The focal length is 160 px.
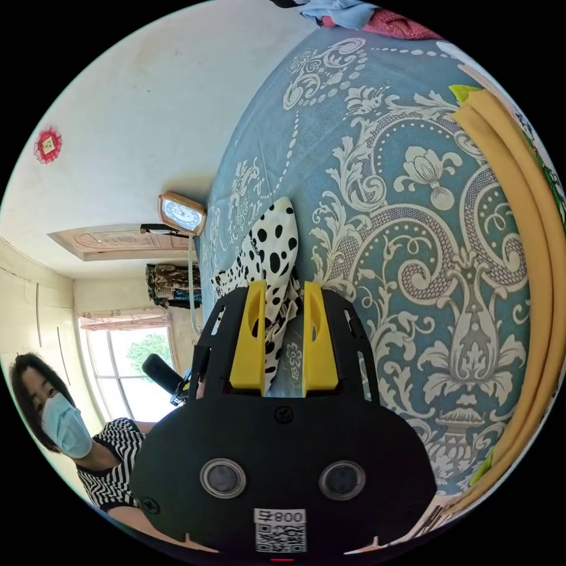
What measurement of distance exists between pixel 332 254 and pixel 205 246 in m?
1.14

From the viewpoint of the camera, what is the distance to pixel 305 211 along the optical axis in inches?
8.83

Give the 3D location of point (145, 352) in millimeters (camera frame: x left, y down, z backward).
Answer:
(3070, 1414, -2668)

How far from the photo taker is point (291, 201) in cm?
25.1

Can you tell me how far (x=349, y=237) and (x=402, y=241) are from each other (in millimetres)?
59

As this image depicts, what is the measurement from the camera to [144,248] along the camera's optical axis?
1.85m

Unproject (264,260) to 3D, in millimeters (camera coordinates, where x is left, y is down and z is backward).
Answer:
(39, -50, -297)

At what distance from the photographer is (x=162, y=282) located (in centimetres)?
222.8

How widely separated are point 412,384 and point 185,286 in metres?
2.90

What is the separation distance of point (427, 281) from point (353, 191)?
4.68 inches

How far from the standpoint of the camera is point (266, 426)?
4.1cm

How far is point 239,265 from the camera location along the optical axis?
452mm

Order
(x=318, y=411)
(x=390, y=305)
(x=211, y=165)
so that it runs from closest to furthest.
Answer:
1. (x=318, y=411)
2. (x=390, y=305)
3. (x=211, y=165)

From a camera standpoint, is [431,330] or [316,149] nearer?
[431,330]

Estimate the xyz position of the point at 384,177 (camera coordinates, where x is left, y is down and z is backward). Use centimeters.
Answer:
(-9.6, -10.6, -12.2)

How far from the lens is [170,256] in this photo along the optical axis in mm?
2195

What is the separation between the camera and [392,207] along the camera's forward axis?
4.82 inches

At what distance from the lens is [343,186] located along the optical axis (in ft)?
0.54

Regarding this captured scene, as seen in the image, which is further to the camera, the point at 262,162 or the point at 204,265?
the point at 204,265

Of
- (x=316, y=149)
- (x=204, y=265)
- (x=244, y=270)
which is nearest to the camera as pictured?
(x=316, y=149)

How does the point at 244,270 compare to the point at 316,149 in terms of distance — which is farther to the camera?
the point at 244,270

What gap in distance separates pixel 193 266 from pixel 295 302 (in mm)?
2854

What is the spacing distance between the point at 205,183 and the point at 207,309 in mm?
861
